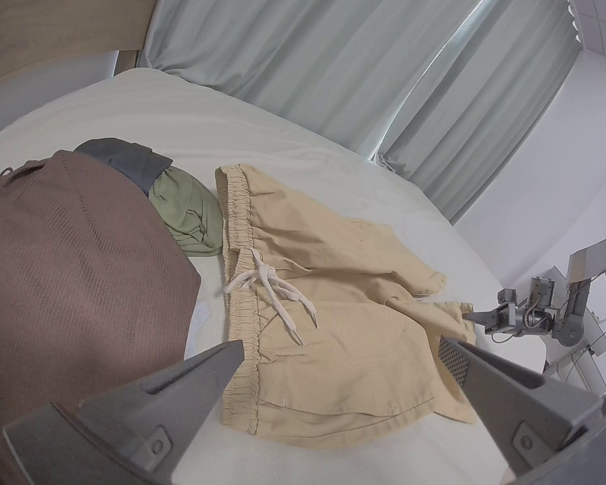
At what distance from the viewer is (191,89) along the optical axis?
713 millimetres

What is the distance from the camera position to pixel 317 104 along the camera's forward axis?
3.366 ft

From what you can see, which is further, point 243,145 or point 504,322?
point 243,145

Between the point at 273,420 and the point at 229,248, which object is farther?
the point at 229,248

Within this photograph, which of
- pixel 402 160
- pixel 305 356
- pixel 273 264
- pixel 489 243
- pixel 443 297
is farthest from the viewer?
pixel 489 243

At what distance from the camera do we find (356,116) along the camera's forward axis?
3.601ft

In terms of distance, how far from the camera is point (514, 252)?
4.394ft

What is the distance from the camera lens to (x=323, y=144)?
3.202ft

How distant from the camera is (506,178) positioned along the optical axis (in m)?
1.377

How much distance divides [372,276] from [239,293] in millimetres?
193

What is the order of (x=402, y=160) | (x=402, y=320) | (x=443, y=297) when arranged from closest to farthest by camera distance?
(x=402, y=320)
(x=443, y=297)
(x=402, y=160)

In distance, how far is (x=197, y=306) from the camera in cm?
20.0

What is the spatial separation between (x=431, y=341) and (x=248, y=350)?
0.288m

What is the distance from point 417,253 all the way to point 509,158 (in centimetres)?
202.8

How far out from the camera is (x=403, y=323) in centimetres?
29.0

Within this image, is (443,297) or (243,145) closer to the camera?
(443,297)

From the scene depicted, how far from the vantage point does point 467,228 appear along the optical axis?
1.727 m

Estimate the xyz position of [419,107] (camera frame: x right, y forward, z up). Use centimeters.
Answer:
(71.3, 105.5, 87.1)

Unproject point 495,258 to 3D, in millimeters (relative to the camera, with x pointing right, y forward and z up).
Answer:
(1809, 1477, -162)

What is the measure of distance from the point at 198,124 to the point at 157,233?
1.400ft

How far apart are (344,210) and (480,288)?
2.037 ft

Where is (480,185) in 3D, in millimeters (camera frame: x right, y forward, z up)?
(1722, 1562, 560)

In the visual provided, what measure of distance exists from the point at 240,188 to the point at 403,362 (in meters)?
0.318
